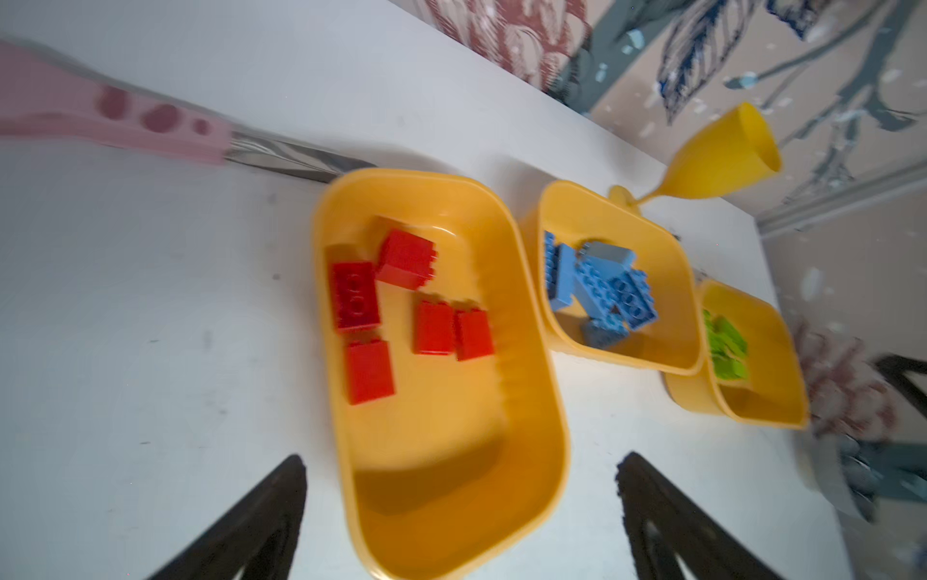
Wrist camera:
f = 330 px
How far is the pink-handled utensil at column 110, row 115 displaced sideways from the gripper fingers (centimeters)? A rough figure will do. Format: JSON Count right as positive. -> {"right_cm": -20}
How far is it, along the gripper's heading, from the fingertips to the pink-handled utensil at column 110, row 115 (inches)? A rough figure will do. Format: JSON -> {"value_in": 6}
